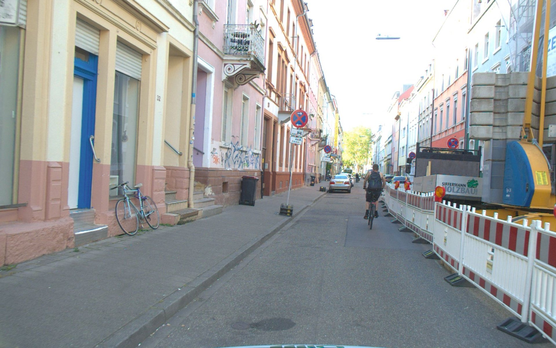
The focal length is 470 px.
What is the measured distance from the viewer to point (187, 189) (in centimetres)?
1196

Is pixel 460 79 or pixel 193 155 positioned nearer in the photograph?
pixel 193 155

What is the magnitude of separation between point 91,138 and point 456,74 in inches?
1349

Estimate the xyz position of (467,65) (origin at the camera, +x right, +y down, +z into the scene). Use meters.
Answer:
(13.08, -7.08, 33.05)

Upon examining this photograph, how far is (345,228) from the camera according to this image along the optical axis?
41.9 ft

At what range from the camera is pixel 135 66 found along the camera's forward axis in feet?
30.7

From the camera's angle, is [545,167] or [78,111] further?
[545,167]

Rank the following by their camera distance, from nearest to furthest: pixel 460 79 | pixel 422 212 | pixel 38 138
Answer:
pixel 38 138 → pixel 422 212 → pixel 460 79

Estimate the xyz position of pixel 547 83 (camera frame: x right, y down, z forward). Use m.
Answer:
(6.13, -1.94, 10.83)

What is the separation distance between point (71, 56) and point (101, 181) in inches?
81.1

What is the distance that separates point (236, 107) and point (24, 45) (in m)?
10.9

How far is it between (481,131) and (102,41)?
814 centimetres

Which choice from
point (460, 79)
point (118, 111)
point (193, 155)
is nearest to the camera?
point (118, 111)

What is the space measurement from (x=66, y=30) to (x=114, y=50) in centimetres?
140

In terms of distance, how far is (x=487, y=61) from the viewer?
2811cm

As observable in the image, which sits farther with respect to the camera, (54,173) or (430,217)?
(430,217)

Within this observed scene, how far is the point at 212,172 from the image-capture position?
1397 cm

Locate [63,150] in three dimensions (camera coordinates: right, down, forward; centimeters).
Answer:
(-319, -29, 679)

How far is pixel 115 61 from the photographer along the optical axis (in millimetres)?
8237

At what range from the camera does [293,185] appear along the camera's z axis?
3354 centimetres

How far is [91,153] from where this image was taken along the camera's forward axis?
803 cm

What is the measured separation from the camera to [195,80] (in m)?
11.9

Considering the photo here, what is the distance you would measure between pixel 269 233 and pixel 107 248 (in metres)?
4.49
